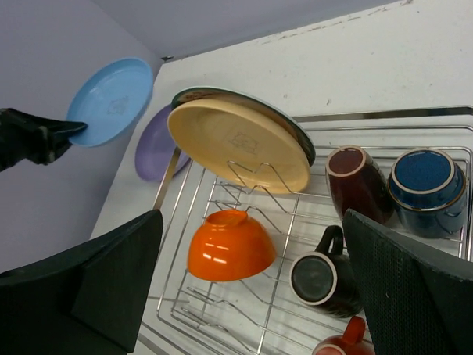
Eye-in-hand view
> How much lateral travel brings the tool tip in line with the yellow plate located at (x=216, y=131)? Give it in inches. A rough figure will do. Use signs: + is right.
-2
> How much lateral travel brings the tool tip in line with the orange bowl located at (x=232, y=249)? Give it in inches. A rough figure will do. Positive means right.
-1
> Can you tell how far the dish rack located at (x=255, y=315) is from the camera? Give it in inches. A rough figure will do.
16
> Does the TCP fall short of the orange bowl located at (x=232, y=249) after 2 inches along its heading? Return a boolean.
True
